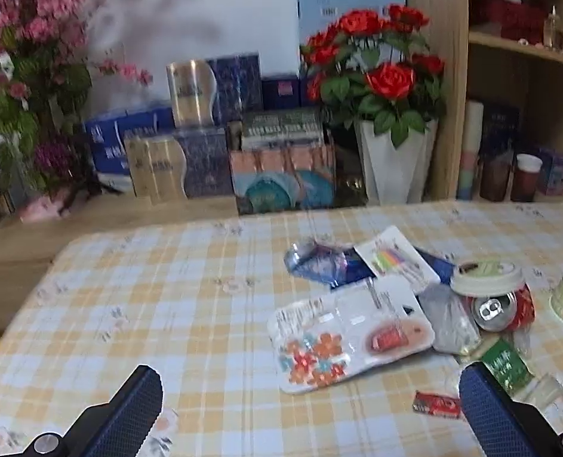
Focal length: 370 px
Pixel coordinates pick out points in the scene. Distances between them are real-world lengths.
How far apart, point to point, are point x=234, y=119 and point x=22, y=93? Answer in a sentence.

Taking depth into account, point x=234, y=119 and point x=22, y=93 are 21.9 inches apart.

What's the spatial distance between point x=437, y=296 and point x=270, y=231? Tell me briefly.

distance from point x=437, y=296 to point x=270, y=231 is roughly 12.9 inches

How far is point x=22, y=93 from me, looking through this camera? Tell me briefly.

The distance from the camera to point x=22, y=93 is 27.5 inches.

Is it the case that point x=270, y=231 is closer to the camera than point x=229, y=352?

No.

Give me the depth of point x=437, y=296. Tell me briefly.

The distance between the lens and point x=437, y=296 is 15.2 inches.

camera to point x=137, y=8 distance pls
Answer in a sentence.

Relative to the camera, point x=137, y=8 sits at a depth of 33.0 inches.

Estimate depth: point x=234, y=119. Answer in a sentence.

From where the picture was taken, point x=234, y=119 is about 32.8 inches away.

